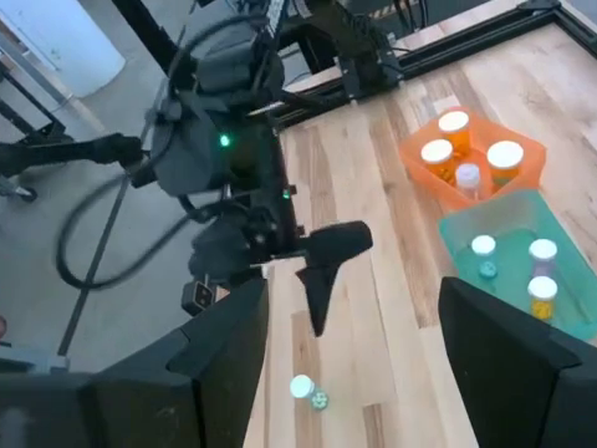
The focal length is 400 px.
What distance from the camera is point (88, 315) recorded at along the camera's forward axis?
2.223 meters

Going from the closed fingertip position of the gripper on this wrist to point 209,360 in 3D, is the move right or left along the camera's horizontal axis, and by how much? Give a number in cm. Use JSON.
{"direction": "left", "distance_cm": 2.9}

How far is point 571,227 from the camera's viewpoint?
1.657 feet

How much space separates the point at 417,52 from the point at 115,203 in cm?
256.1

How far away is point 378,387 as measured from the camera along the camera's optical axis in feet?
1.586

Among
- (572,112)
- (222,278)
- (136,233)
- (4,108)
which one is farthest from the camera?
(4,108)

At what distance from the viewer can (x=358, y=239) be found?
33.9cm

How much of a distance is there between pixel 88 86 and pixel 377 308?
454.5cm

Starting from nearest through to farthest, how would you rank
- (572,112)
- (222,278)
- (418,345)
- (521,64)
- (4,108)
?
1. (222,278)
2. (418,345)
3. (572,112)
4. (521,64)
5. (4,108)

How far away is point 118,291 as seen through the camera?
7.383ft

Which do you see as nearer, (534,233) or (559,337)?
(559,337)

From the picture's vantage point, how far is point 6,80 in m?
3.702

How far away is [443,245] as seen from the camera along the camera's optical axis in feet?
1.867

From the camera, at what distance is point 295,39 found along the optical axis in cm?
123.9

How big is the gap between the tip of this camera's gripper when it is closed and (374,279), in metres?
0.488

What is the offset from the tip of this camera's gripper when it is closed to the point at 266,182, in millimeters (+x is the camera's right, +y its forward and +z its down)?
(-42, 247, -56)

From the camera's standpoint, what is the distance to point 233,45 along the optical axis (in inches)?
13.40

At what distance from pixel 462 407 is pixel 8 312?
2966 mm

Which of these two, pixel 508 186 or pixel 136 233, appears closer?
pixel 508 186

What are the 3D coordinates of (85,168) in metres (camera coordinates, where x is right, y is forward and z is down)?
(-1.849, 3.520, -0.479)

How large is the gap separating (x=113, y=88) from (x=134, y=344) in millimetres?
3221

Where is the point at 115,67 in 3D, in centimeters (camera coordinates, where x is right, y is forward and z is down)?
(-189.3, 418.1, -161.2)

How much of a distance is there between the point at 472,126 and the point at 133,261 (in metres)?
2.171

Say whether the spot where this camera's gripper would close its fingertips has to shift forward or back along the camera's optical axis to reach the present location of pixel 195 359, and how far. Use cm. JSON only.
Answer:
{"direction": "back", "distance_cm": 4.5}

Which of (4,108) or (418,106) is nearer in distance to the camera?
(418,106)

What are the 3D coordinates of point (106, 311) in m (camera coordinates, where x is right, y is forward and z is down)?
(-1.035, 2.178, 0.474)

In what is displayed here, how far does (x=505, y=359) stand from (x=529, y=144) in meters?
0.556
